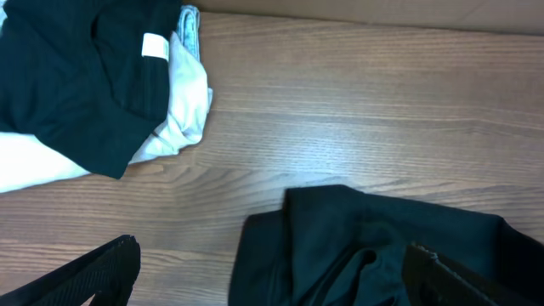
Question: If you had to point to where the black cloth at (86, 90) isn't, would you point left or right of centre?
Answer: right

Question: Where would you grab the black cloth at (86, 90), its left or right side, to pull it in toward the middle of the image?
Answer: right

